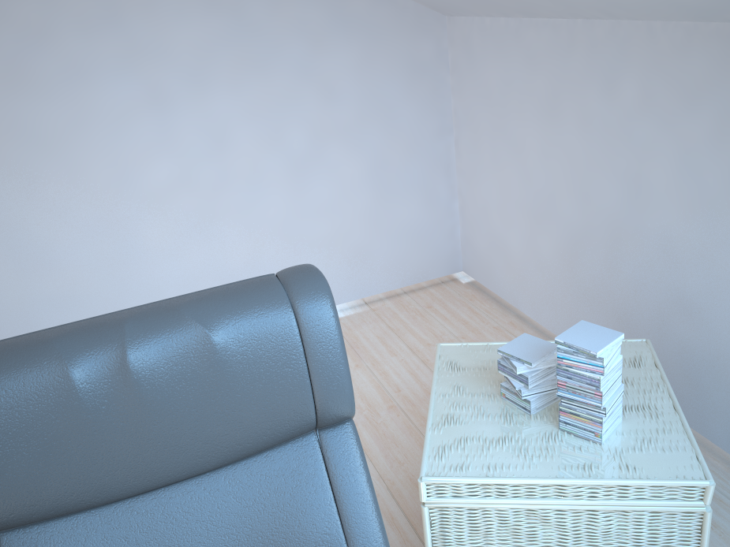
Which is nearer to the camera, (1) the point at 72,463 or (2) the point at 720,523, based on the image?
(1) the point at 72,463

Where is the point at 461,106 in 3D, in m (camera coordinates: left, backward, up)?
(-0.52, -3.74, 0.90)

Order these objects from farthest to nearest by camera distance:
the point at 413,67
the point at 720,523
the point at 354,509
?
the point at 413,67 > the point at 720,523 > the point at 354,509

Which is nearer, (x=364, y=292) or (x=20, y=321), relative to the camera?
(x=20, y=321)

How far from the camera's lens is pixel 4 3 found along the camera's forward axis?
2951 millimetres

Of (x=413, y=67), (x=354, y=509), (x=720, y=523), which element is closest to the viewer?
(x=354, y=509)

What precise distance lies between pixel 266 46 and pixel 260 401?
2531 mm

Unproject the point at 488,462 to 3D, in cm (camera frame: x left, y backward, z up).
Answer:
(-33, -190, -51)

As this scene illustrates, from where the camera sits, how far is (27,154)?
3171mm

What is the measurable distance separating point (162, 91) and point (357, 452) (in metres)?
2.49

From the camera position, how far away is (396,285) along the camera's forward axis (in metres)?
4.10

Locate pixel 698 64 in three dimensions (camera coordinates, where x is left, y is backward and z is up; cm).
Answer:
(-105, -220, 66)

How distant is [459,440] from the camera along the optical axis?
2.00 meters

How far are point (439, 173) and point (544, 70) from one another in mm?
1084

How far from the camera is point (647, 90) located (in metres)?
2.43

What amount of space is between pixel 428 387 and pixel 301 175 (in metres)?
1.30

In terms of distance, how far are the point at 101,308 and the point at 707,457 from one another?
2798 millimetres

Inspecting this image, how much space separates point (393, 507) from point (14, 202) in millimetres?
2187

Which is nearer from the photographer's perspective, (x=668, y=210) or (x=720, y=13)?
(x=720, y=13)

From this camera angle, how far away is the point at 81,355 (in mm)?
1166

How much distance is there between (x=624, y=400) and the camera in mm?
2076

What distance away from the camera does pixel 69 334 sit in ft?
3.93

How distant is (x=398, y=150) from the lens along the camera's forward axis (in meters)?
3.81
